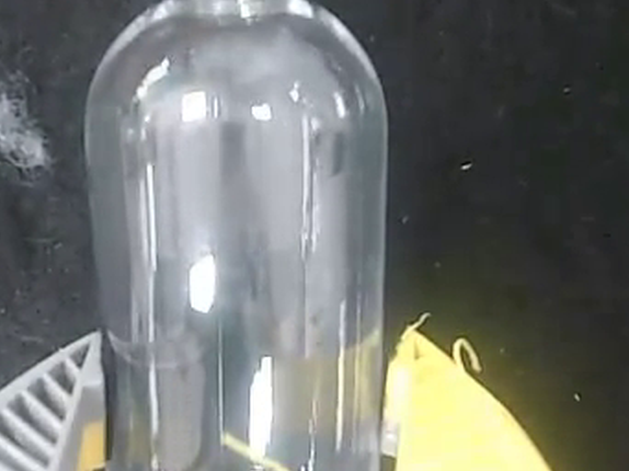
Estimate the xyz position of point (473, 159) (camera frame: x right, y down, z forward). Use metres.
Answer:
(0.027, -0.013, 0.148)

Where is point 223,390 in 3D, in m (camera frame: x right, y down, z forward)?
(-0.012, 0.021, 0.114)

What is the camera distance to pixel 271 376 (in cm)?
11.5

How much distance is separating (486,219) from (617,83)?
31 mm

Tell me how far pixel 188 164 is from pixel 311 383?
35 mm

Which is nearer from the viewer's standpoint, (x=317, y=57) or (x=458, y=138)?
(x=317, y=57)

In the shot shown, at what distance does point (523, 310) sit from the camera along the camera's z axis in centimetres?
15.0

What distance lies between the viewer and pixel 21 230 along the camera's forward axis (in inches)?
5.65

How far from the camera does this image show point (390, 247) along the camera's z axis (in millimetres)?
148

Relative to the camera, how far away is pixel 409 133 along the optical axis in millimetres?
147

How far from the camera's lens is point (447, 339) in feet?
0.49

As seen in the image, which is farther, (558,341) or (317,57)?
(558,341)

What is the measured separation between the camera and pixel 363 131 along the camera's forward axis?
117 millimetres

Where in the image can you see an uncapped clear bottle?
[240,275]

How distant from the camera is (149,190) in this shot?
11.1 centimetres

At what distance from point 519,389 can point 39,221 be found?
0.292 ft
